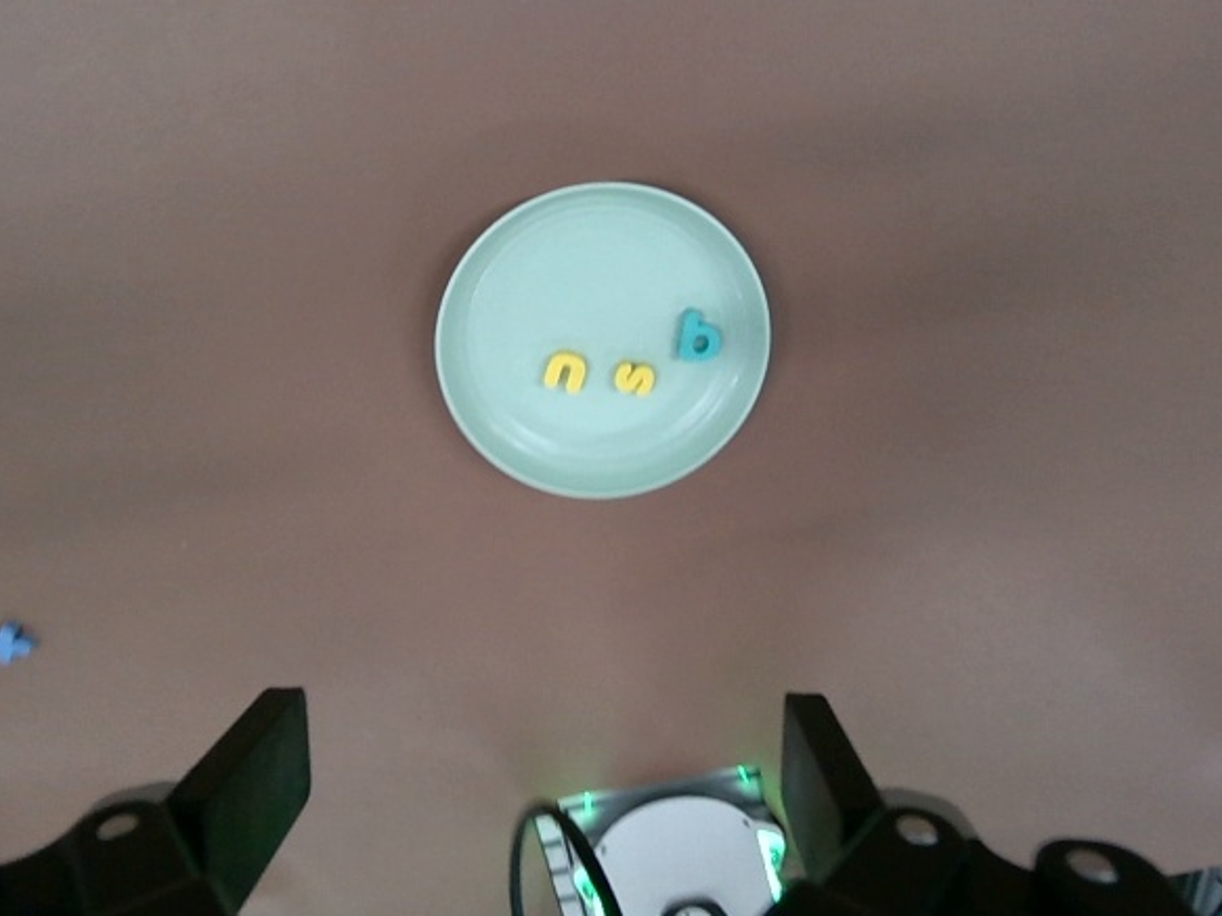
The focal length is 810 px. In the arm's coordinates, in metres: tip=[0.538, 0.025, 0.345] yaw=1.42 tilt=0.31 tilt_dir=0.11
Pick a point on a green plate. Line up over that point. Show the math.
Green plate: pixel (560, 256)
Where the gripper would land: (532, 281)
Offset right in the image ~ 0.017 m
Offset up in the image ~ 0.014 m
Image right, in the arm's axes = (cos(yaw), sin(yaw)) = (cos(1.42), sin(1.42)) = (0.150, 0.989)
Image up, in the arm's axes = (-sin(yaw), cos(yaw)) = (-0.989, 0.150)
Move = offset right * image right + offset up * image up = 0.017 * (0.150, 0.989) + 0.014 * (-0.989, 0.150) = (-0.011, 0.019) m
Target = tip + move = (0.538, 0.025) + (-0.011, 0.019) = (0.527, 0.044) m
Distance to move = sqrt((-0.011)**2 + 0.019**2) = 0.022 m
Lined up already (within 0.02 m)? 0.022 >= 0.02, so no
